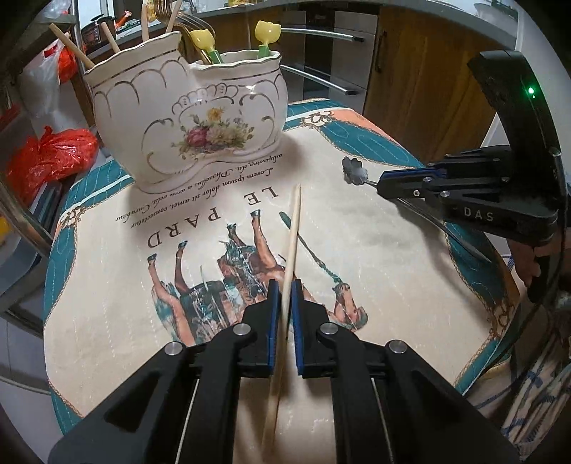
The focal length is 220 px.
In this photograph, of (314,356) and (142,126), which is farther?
(142,126)

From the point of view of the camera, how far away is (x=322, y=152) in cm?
20.9

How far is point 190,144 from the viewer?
156mm

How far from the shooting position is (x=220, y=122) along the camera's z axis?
0.152 meters

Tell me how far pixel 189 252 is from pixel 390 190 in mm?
163

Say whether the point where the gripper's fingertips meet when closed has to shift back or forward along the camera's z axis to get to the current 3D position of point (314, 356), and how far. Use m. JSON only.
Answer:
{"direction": "back", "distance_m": 0.063}

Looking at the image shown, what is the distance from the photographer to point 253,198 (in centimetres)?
17.1

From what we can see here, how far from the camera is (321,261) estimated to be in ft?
0.457

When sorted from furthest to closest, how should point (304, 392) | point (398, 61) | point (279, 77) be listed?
1. point (398, 61)
2. point (279, 77)
3. point (304, 392)

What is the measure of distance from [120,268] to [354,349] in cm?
16.3

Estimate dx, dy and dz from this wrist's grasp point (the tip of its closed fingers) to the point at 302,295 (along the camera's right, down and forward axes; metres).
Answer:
(0.010, -0.005, -0.026)

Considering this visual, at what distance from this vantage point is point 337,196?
173mm

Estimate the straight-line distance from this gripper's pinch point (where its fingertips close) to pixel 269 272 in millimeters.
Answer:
14

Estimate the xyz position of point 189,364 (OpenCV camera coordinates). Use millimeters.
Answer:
(-34, 47, 64)

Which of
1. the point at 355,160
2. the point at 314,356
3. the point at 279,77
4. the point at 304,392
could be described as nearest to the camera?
the point at 314,356

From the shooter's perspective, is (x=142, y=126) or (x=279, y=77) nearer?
(x=142, y=126)

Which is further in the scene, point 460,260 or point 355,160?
point 355,160

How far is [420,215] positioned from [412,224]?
17mm

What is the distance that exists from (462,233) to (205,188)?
0.235m

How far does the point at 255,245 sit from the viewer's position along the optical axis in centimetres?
14.6

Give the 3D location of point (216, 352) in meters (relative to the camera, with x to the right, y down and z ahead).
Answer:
(-0.023, 0.041, 0.066)

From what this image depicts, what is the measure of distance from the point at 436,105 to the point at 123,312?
2.279 ft

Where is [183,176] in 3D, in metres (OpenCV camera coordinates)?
(-0.089, -0.051, 0.179)

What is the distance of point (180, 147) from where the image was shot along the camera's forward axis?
15.0 cm

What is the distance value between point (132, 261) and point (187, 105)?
4.84 inches

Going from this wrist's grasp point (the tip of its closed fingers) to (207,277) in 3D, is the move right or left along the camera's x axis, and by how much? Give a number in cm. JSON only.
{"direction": "left", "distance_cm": 4.7}

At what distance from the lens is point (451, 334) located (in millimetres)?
103
